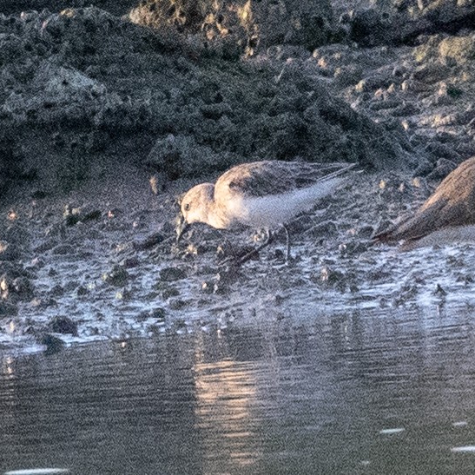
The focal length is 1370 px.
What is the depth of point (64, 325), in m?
9.055
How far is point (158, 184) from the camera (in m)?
12.492
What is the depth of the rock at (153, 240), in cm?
1150.8
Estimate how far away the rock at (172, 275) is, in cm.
1067.2
